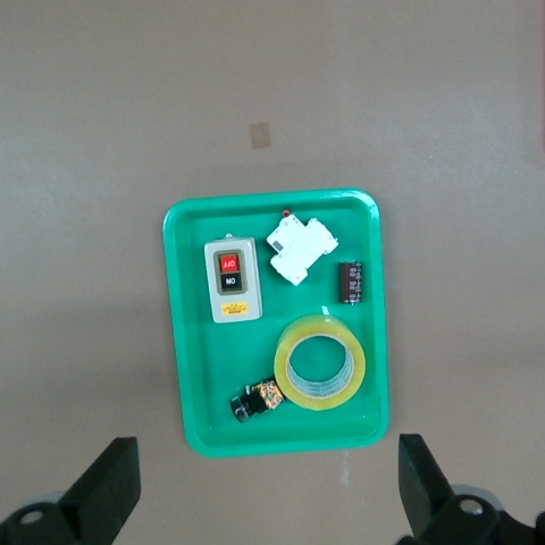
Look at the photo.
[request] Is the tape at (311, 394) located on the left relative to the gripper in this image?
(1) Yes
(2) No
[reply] 2
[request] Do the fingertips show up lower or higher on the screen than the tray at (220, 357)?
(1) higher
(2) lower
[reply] 2
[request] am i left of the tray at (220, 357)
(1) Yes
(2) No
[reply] 2
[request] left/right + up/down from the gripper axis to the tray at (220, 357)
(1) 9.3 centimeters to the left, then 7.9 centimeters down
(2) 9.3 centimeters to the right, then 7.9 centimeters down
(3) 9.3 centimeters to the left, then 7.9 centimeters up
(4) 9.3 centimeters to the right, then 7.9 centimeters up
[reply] 1
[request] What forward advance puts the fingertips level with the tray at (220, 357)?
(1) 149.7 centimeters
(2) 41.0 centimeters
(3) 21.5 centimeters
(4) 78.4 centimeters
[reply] 2
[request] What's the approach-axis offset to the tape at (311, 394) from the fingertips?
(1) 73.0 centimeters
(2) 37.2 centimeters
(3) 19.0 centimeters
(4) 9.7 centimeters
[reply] 2
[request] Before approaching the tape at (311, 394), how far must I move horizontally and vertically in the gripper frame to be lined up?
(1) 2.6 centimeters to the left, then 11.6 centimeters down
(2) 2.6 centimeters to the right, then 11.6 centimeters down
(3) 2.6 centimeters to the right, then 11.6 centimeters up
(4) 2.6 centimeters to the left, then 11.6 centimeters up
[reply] 2
